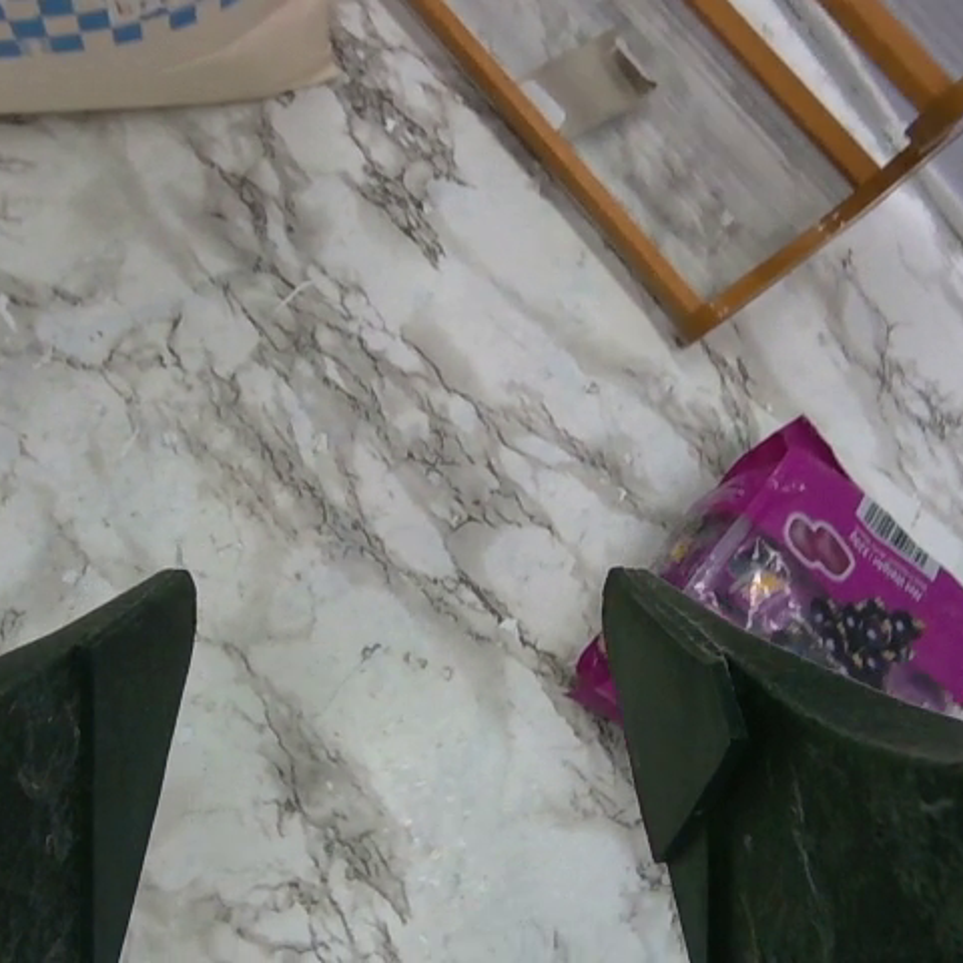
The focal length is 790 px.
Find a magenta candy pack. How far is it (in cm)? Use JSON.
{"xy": [789, 552], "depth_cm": 33.9}
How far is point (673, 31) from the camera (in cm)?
50.4
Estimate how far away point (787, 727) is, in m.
0.078
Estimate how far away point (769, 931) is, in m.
0.083
